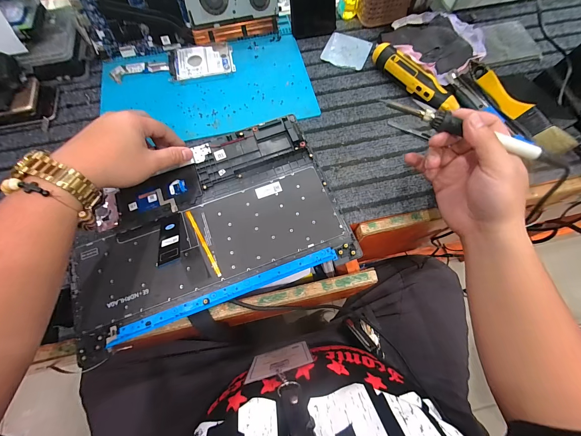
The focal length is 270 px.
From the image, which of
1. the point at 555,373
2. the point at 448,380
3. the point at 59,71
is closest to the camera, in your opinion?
the point at 555,373

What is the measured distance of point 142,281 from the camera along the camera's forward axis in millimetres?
333

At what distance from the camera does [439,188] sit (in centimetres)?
34.7

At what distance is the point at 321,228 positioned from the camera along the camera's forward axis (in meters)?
0.355

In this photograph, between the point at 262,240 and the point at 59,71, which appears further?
the point at 59,71

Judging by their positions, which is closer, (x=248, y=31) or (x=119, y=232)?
(x=119, y=232)

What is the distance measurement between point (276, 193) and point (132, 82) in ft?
1.096

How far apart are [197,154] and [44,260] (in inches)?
8.88

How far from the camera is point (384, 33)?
1.619ft

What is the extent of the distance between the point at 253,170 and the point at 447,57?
0.393m

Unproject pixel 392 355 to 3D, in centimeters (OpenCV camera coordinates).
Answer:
(16.7, 22.6, 43.8)

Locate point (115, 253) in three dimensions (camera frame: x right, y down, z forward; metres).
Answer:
(-0.227, 0.045, 0.345)

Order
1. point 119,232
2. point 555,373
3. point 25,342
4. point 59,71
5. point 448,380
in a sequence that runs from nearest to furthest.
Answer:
point 25,342
point 555,373
point 119,232
point 448,380
point 59,71

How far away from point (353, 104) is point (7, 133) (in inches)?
22.50

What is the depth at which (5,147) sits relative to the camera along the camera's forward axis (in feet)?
1.396

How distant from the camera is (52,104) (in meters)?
0.448

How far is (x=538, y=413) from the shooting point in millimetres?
268

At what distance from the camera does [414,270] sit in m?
0.519

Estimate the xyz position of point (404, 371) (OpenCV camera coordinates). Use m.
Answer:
(0.182, 0.244, 0.423)

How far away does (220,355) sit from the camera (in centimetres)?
50.9

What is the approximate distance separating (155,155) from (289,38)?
355 millimetres

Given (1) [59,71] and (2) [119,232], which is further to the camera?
(1) [59,71]

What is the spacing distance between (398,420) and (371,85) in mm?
469
